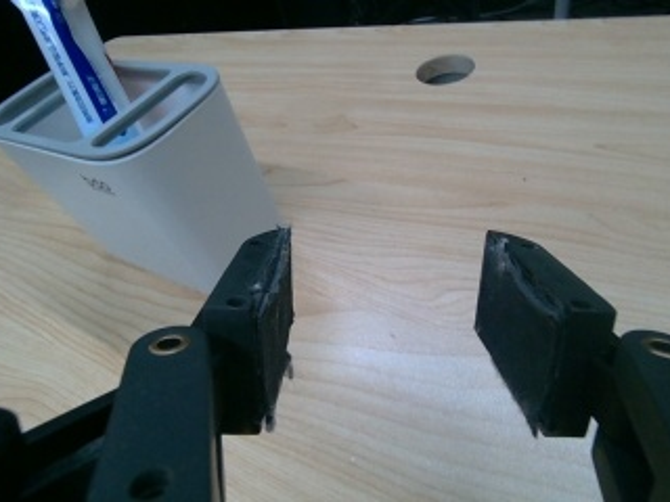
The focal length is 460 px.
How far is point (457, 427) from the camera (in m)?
0.197
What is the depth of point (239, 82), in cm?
46.6
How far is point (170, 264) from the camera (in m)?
0.266
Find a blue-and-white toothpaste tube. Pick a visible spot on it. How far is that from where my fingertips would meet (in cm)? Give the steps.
Where the fingertips would meet: at (384, 277), depth ≈ 11.2 cm
Blue-and-white toothpaste tube: at (74, 40), depth ≈ 23.0 cm
Forward = object depth − fingertip depth = 23.0 − 11.2 = 11.8 cm
Right of the fingertips ≈ -14.9 cm
Down from the fingertips ≈ -11.4 cm
Straight-line distance = √(forward² + right² + down²) = √(11.8² + (-14.9)² + (-11.4)²) = 22.2 cm
